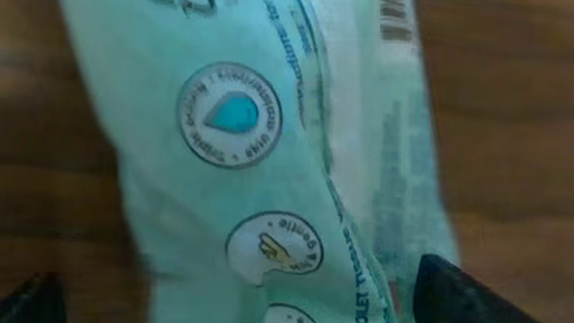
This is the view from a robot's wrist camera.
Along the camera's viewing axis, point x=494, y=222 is 14.0 cm out.
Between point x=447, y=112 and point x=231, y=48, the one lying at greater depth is point x=447, y=112.
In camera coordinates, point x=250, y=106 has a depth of 8.0 cm.
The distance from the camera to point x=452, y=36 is 13.4 cm.
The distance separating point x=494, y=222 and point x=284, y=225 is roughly 7.9 cm.
